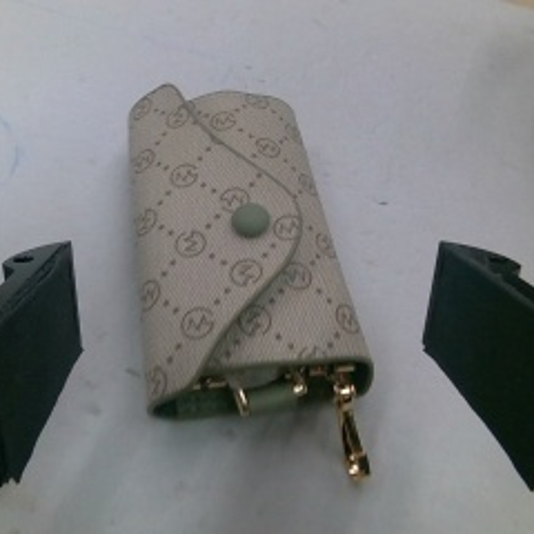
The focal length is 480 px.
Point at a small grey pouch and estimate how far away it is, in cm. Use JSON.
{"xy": [252, 337], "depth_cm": 12.0}
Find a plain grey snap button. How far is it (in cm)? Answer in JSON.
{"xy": [250, 216], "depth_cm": 13.2}
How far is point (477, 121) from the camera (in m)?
0.207
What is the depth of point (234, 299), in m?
0.121
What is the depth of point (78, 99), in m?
0.202
